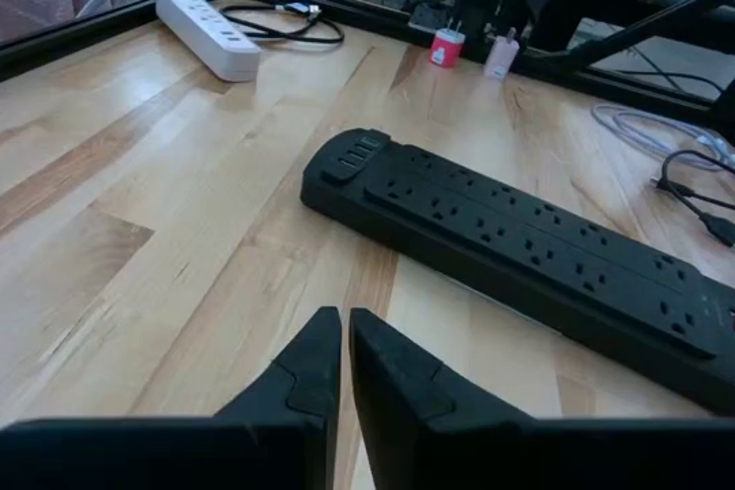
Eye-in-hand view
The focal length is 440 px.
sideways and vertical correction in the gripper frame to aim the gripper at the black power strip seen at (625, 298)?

right: 173 millimeters, down: 56 millimeters

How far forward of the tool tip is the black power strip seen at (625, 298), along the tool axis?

129 millimeters

